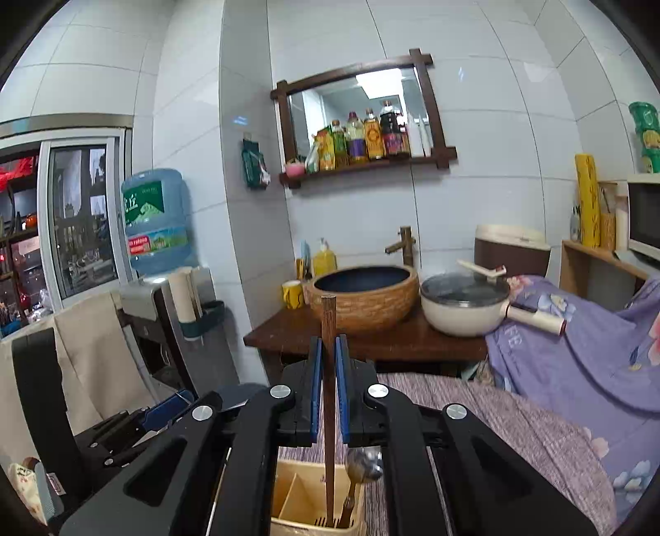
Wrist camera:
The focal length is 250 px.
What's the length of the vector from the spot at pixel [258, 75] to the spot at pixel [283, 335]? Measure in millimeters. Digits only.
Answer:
1198
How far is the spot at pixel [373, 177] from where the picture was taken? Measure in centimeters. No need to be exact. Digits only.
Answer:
101
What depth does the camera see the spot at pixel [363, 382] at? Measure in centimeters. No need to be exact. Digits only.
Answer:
9
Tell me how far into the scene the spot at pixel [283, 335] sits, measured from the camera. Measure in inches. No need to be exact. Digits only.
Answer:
33
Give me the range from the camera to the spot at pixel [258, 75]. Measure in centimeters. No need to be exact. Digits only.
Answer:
90
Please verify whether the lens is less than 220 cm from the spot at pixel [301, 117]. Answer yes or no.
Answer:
yes
